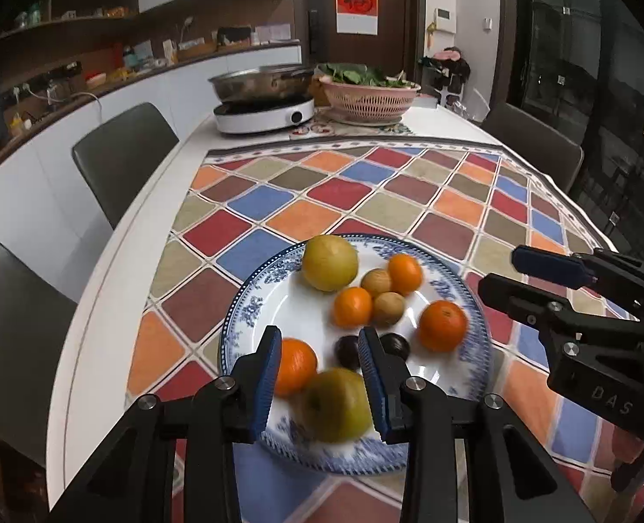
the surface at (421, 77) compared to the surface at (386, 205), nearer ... The surface at (386, 205).
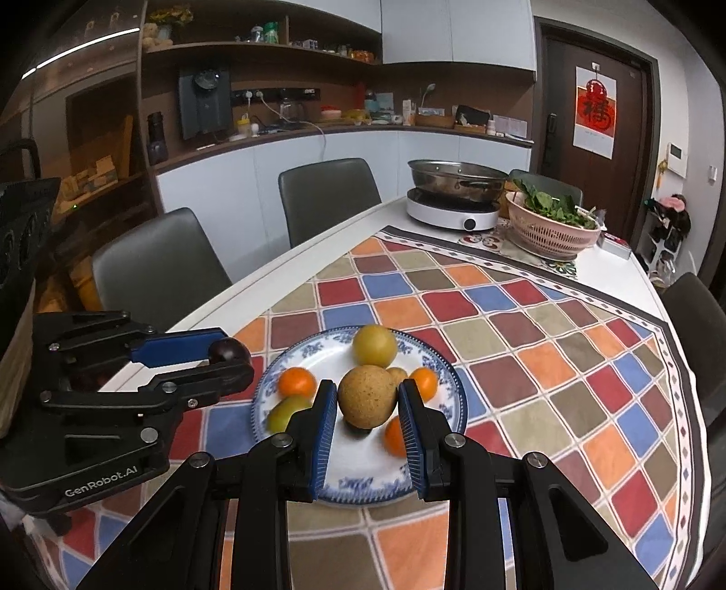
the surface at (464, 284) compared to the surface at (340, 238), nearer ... The surface at (464, 284).
